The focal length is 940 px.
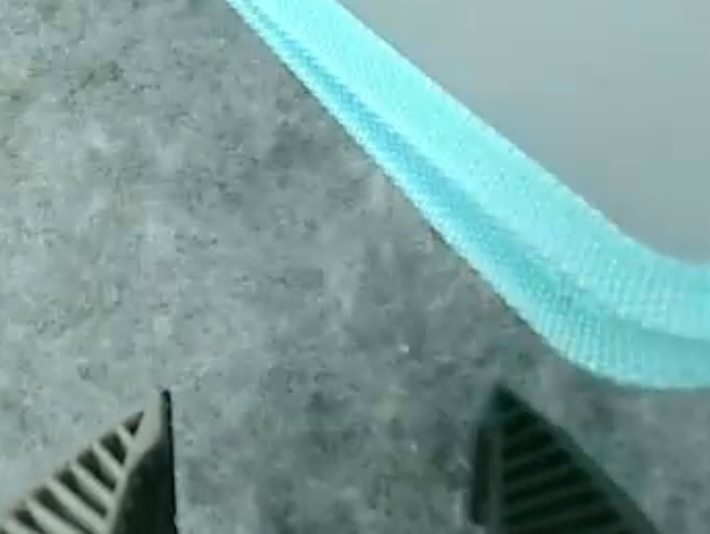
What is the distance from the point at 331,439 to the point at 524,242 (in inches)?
1.76

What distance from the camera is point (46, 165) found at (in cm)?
17.9

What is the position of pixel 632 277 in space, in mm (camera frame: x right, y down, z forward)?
(40, 2, 140)

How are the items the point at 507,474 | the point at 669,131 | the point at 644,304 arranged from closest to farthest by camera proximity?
the point at 507,474 → the point at 644,304 → the point at 669,131

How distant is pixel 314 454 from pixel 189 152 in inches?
2.43

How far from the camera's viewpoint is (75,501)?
3.92 inches

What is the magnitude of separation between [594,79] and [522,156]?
0.077 ft

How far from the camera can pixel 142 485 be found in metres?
0.11

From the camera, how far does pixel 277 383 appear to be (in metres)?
0.16

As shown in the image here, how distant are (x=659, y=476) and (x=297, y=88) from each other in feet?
0.30

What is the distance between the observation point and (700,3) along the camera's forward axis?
169 millimetres

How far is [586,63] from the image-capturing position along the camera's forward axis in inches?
6.64

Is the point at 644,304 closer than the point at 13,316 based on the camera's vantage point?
Yes

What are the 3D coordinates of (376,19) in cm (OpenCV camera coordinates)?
(0.4, -4.7, 17.8)

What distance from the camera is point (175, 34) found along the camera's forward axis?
18.4cm

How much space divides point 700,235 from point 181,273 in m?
0.09

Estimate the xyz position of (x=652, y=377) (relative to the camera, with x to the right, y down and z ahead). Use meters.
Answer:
(0.045, 0.017, 0.146)

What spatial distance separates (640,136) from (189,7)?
0.293ft

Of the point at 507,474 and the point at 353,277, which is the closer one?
the point at 507,474

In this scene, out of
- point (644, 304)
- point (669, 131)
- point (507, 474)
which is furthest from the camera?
point (669, 131)

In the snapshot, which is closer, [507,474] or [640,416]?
[507,474]

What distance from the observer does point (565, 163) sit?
0.534ft

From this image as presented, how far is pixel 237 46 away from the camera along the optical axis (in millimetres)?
181
